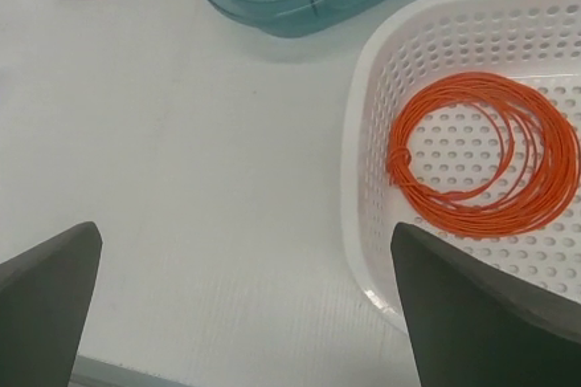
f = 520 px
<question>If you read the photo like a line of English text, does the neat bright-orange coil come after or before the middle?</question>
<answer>After</answer>
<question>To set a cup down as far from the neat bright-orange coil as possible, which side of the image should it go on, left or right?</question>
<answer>Left</answer>
